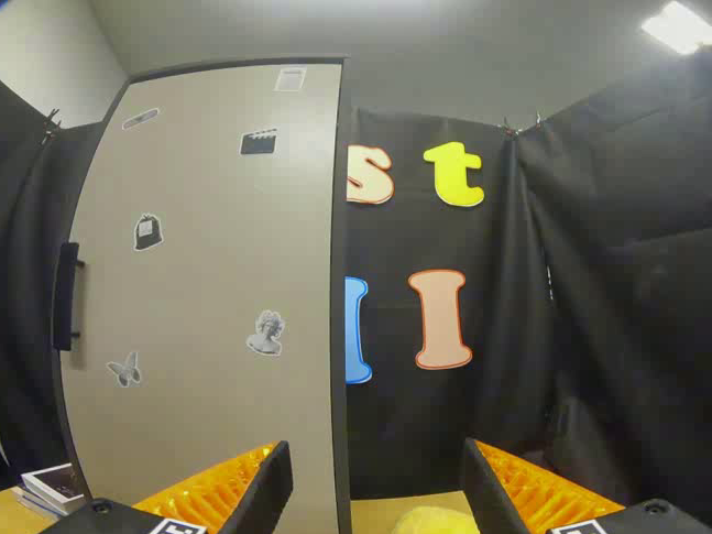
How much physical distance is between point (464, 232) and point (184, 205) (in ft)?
2.791

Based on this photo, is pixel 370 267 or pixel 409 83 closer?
pixel 370 267

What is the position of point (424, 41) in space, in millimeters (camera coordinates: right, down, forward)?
(278, -1173, 1253)

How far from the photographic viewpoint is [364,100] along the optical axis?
1.220 meters

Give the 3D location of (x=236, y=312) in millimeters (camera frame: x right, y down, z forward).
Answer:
(-152, 62, 420)

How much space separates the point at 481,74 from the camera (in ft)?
4.122

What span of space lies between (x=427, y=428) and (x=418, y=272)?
53.6 cm

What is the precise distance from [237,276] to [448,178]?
88.2 centimetres

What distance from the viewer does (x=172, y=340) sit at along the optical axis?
0.401m

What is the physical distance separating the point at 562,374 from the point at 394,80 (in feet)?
4.556

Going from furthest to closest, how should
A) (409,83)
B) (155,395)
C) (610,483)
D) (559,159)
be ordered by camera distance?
(409,83)
(559,159)
(610,483)
(155,395)

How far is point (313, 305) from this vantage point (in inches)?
17.07

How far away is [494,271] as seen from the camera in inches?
41.09

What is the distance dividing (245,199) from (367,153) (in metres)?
0.738

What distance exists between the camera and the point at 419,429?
0.917 metres

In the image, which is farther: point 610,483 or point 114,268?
point 610,483

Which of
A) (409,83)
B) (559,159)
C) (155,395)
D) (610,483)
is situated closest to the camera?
(155,395)

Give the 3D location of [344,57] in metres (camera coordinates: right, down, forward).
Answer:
(-0.028, -0.434, 0.531)

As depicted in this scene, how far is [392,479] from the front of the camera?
2.877ft

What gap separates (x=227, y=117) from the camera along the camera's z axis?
1.606 feet

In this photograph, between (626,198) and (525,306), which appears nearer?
(626,198)

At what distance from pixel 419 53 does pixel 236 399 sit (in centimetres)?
160.9

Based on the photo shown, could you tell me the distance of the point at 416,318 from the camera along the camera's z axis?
98.8cm
